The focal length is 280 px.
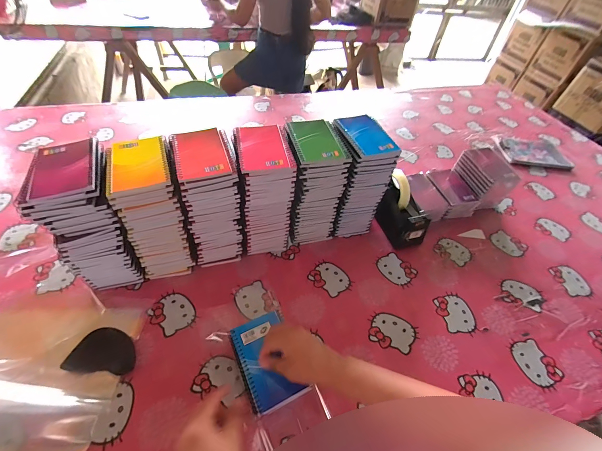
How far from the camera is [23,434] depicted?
399mm

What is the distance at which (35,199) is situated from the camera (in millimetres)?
391

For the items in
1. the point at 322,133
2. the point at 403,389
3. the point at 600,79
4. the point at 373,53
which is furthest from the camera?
the point at 373,53

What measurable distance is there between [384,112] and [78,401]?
1.224 meters

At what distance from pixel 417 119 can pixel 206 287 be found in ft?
3.246

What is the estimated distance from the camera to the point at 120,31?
152.2 cm

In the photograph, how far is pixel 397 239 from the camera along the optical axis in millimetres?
658

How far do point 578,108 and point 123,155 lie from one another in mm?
2390

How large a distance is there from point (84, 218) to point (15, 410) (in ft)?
0.975

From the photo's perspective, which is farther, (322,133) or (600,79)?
(600,79)

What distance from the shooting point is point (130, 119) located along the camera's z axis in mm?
958

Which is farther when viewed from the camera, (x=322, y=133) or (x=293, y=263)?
(x=293, y=263)

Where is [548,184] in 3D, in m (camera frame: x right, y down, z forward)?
(0.785, -0.131, 0.885)

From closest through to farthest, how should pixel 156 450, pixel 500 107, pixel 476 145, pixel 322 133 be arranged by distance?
pixel 156 450 → pixel 322 133 → pixel 476 145 → pixel 500 107

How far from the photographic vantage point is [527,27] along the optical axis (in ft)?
6.244

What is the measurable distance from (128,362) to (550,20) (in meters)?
2.718

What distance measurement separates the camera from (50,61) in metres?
1.830

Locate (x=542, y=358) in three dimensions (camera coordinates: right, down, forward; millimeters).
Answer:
(457, 252, 528)

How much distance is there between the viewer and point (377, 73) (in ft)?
6.874

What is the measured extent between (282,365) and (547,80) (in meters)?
2.500

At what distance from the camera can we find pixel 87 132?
0.873 metres

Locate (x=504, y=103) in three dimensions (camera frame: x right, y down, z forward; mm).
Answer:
(883, -530, 1209)

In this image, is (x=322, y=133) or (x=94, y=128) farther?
(x=94, y=128)
